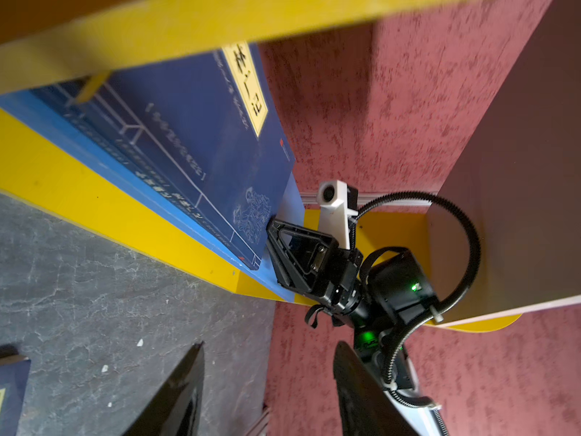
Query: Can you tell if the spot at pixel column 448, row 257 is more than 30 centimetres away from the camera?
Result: Yes.
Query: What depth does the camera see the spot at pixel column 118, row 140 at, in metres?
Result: 0.097 metres.
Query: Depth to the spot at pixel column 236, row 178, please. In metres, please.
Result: 0.187 metres.
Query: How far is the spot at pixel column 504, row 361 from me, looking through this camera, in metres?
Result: 0.766 metres.
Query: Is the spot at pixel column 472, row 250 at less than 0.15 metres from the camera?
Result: No.
